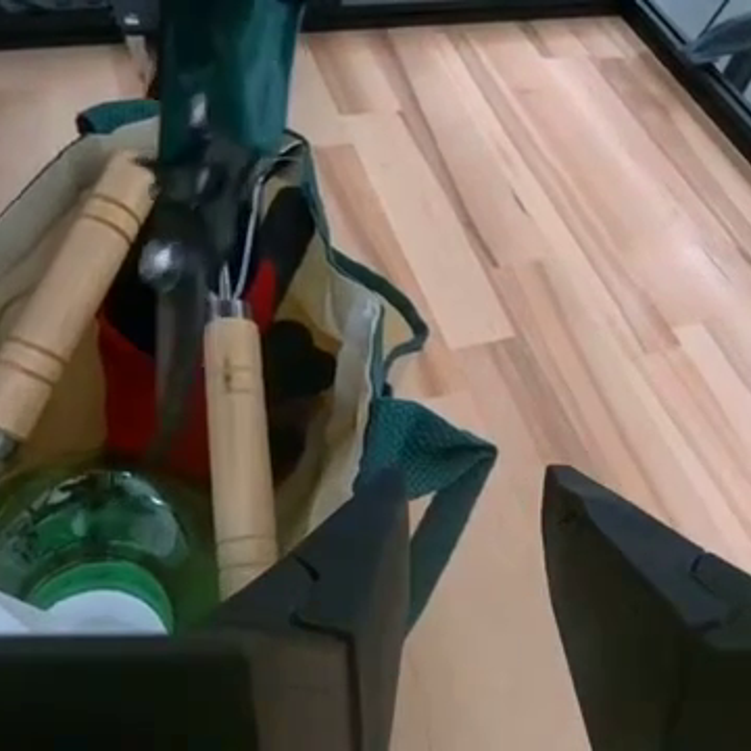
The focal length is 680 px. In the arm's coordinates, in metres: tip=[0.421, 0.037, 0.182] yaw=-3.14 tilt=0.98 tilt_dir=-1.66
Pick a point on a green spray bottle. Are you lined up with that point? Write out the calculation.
Green spray bottle: at (88, 543)
Where the gripper would land if lowered straight down: (380, 704)
Error right in the picture ≈ -0.085 m
Error up in the picture ≈ 0.016 m
Picture right, in the arm's axes = (cos(yaw), sin(yaw)) = (cos(-3.14), sin(-3.14)) = (-1.000, -0.002)
Picture up, in the arm's axes = (-sin(yaw), cos(yaw)) = (0.002, -1.000)
Move = error right · picture right + error up · picture up = -0.085 · (-1.000, -0.002) + 0.016 · (0.002, -1.000) = (0.085, -0.016) m
Target = tip + move = (0.421, 0.037) + (0.085, -0.016) = (0.506, 0.021) m
Length of the move = √(0.085² + (-0.016)²) = 0.086 m
Lined up (within 0.02 m)? 0.086 ≥ 0.02, so no
